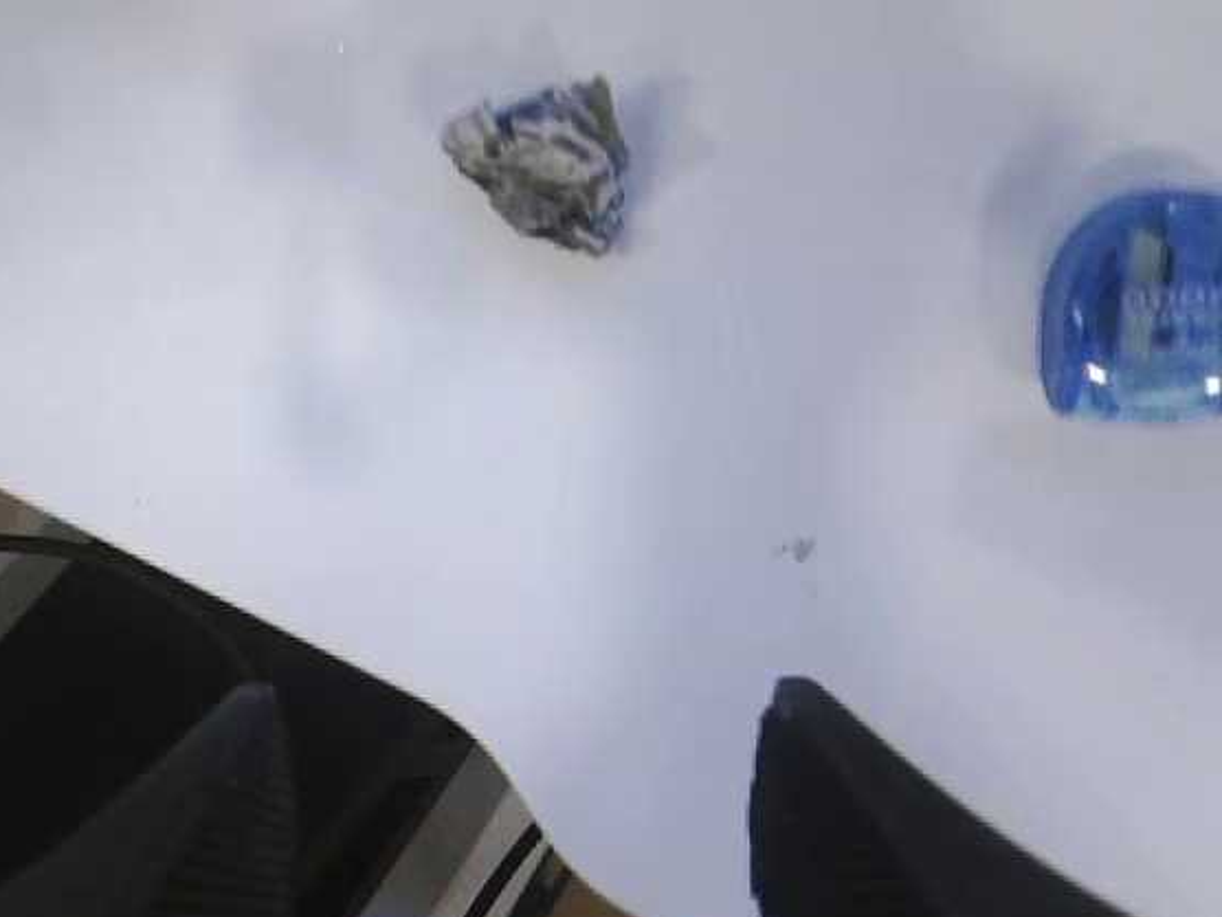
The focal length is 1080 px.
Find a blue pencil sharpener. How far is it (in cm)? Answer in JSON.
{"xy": [1130, 306], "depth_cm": 19.0}
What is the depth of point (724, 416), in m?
0.226
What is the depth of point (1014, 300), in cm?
21.0
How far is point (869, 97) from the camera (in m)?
0.206
